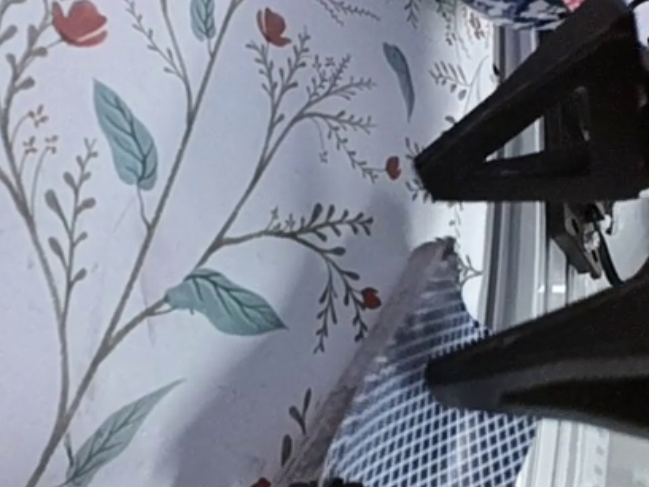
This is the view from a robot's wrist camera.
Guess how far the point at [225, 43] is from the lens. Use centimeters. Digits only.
12.4
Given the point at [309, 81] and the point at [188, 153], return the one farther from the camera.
point at [309, 81]
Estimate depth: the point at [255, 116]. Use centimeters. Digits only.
12.7
